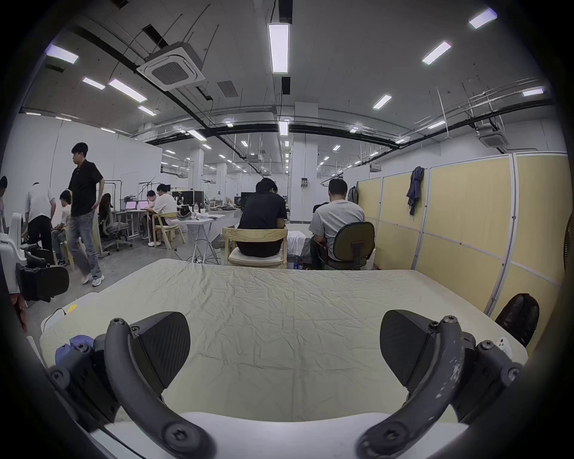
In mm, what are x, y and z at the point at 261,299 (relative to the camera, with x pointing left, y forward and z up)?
(117, 731, -317)

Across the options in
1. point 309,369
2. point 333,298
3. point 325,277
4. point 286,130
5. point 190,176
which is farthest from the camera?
point 190,176

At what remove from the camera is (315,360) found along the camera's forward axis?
402 mm

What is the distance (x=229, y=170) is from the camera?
7933mm

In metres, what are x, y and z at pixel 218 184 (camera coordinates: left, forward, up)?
(3.356, 7.644, 2.210)

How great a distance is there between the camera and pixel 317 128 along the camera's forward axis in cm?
546.2

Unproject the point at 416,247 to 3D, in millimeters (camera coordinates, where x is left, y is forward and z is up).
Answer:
(-1348, 1428, -181)

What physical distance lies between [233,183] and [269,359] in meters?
8.52

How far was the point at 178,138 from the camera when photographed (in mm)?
5442

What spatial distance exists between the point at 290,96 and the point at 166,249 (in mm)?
6849

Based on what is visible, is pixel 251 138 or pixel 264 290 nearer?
pixel 264 290

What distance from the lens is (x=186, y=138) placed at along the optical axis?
5.49 metres

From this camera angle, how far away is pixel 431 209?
4.076 feet

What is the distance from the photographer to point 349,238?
4.517 ft

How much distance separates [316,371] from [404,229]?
1.89 m

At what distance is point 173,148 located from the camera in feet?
20.44

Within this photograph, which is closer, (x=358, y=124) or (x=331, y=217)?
(x=331, y=217)

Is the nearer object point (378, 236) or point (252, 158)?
point (378, 236)

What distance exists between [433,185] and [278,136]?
22.836 feet

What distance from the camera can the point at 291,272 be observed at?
104.7cm

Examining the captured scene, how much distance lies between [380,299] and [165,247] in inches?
137.62

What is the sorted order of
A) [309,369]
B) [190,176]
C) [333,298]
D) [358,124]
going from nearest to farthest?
[309,369], [333,298], [358,124], [190,176]

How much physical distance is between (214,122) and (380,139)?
6792mm
